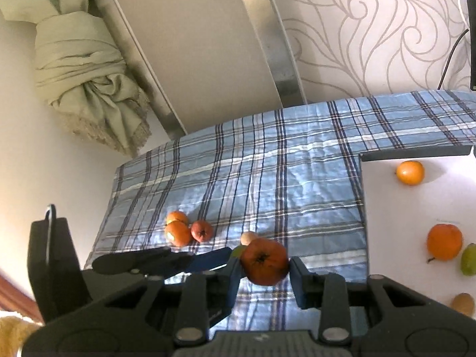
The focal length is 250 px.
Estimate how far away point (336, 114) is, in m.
0.443
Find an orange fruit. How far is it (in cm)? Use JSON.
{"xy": [411, 171], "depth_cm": 26.7}
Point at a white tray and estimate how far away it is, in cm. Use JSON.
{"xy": [461, 193], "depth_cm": 23.9}
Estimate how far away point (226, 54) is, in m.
0.498
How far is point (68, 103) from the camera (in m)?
0.410
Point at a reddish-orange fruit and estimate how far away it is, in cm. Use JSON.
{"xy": [263, 261], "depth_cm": 12.9}
